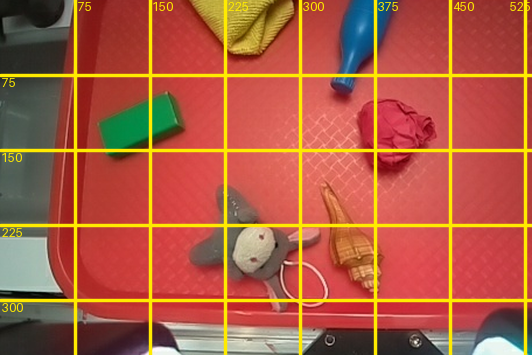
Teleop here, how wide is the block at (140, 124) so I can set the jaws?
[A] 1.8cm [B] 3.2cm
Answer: [B]
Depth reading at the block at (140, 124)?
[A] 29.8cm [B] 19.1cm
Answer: [A]
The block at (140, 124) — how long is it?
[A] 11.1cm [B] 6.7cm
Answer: [B]
